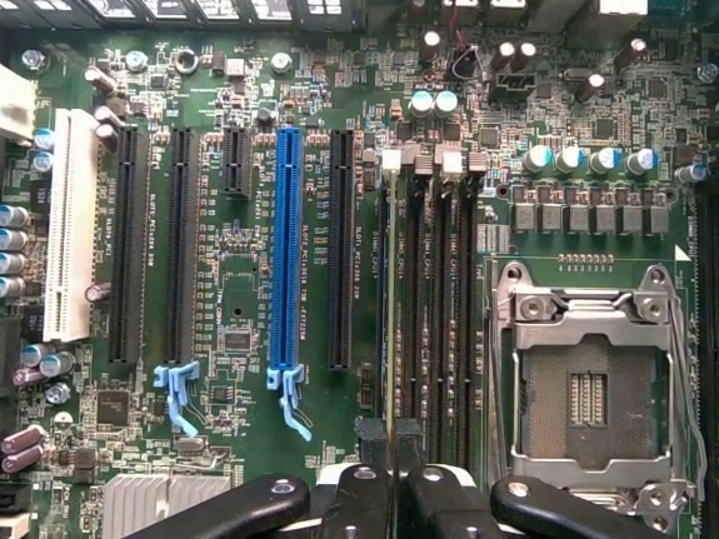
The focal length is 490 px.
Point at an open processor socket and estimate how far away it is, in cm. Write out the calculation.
Position in the image: (587, 394)
Edges: (494, 393), (686, 398)
Size in pixels = sqrt((686 - 494)^2 + (398 - 393)^2) = 192 px
Physical size: about 7.6 cm
Depth = focal length * physical size / size in pixels = 490 * 7.6 / 192 = 19.4 cm
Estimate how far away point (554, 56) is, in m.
0.198
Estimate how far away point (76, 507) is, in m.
0.188
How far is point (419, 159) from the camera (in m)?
0.178
